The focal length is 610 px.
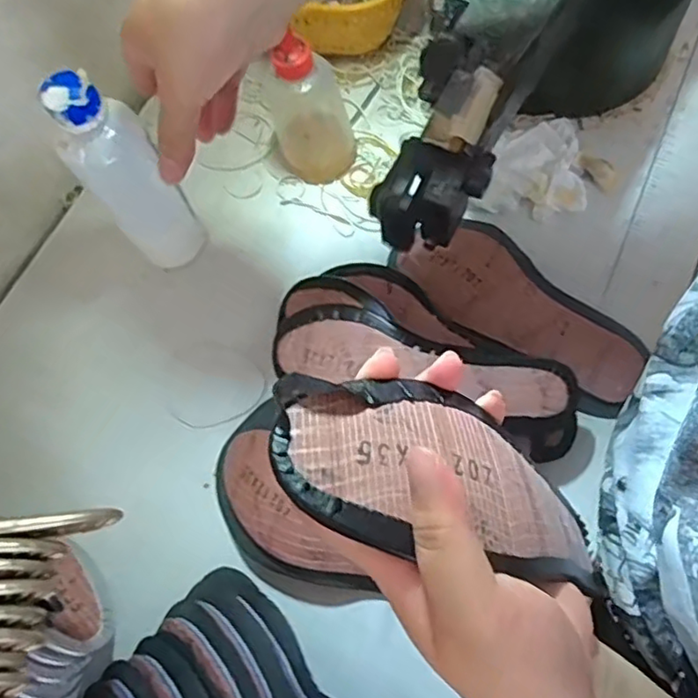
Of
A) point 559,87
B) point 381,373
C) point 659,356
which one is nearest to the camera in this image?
point 381,373

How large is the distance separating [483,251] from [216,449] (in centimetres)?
26.0

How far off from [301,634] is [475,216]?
35.8cm

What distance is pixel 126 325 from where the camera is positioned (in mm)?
534

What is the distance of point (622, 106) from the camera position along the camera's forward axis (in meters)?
0.569

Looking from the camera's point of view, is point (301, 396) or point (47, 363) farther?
point (47, 363)

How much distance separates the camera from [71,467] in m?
0.483

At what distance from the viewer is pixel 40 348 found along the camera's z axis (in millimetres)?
527

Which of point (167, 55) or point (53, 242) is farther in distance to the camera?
point (53, 242)

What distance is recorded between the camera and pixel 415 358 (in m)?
0.392

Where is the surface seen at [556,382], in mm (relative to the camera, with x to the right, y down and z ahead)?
(143, 23, 407)

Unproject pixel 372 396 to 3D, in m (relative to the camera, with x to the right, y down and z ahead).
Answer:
(0.010, 0.019, 0.235)

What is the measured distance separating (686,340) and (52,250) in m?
0.501

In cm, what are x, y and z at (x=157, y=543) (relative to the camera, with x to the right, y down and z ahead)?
(-13.7, 14.1, 45.0)

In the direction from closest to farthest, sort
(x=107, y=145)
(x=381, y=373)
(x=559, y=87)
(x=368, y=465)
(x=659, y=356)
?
1. (x=368, y=465)
2. (x=381, y=373)
3. (x=659, y=356)
4. (x=107, y=145)
5. (x=559, y=87)

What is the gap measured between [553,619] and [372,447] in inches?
3.35

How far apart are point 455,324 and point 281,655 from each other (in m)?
0.257

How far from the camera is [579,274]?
505mm

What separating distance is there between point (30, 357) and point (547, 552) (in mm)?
454

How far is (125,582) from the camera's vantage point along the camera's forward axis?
1.425 ft

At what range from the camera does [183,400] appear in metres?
0.502

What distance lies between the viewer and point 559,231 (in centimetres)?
52.0

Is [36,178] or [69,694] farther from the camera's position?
[36,178]
